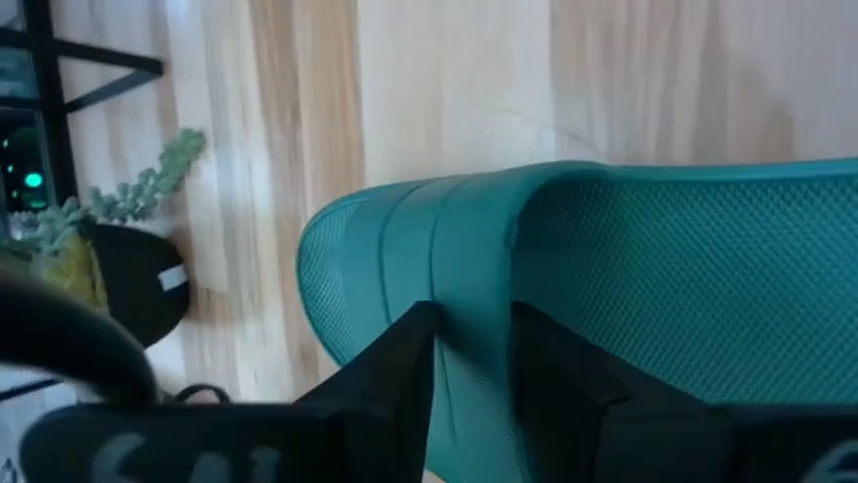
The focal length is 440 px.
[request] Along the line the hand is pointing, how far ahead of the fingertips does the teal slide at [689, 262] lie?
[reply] approx. 1.2 cm
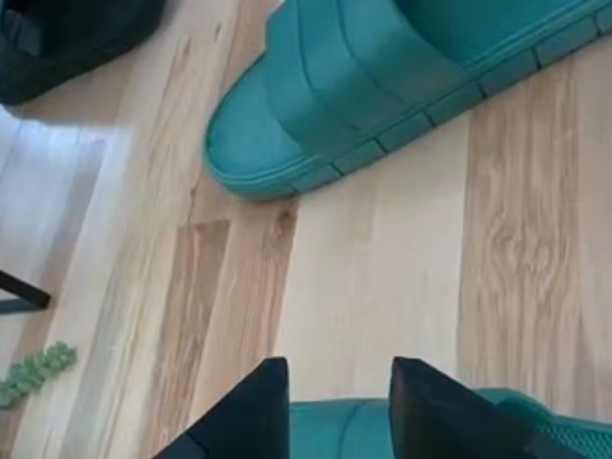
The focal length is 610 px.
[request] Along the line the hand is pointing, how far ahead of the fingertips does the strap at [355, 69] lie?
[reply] approx. 17.8 cm
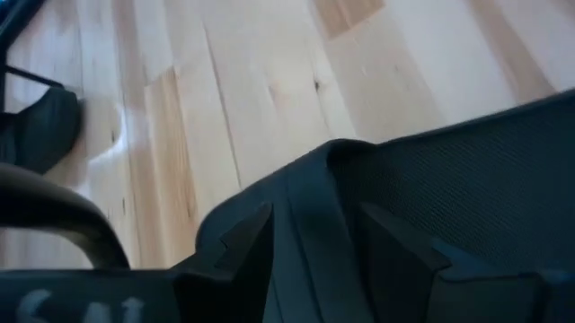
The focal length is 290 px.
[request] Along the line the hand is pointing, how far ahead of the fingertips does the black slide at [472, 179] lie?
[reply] approx. 1.0 cm
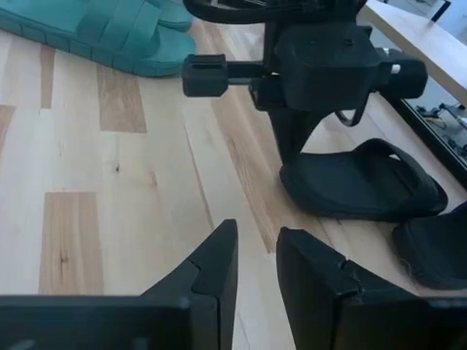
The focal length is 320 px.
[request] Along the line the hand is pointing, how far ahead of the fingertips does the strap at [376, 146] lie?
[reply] approx. 30.0 cm
